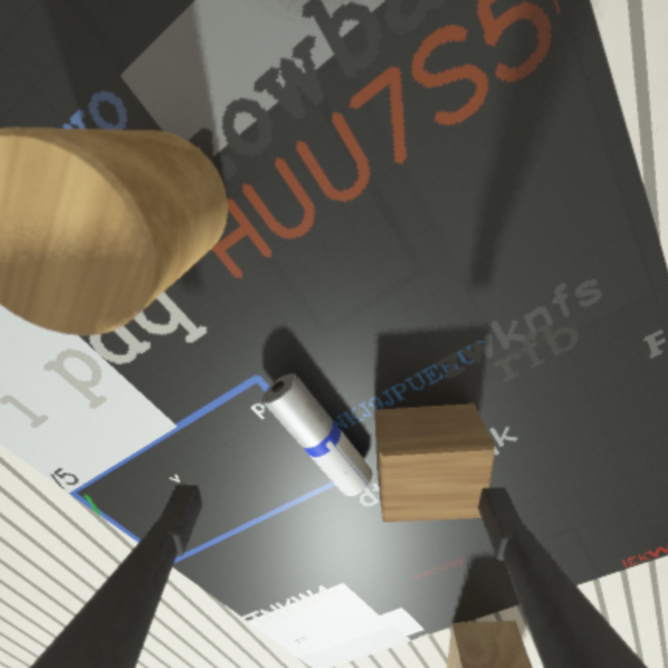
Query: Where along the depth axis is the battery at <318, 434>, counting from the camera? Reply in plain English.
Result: The depth is 17.2 cm.
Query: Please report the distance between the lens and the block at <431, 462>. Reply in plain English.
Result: It's roughly 16.1 cm from the lens.
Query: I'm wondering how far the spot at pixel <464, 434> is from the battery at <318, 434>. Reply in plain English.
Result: Close to 6.2 cm.
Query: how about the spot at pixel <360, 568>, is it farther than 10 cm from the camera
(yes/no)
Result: yes
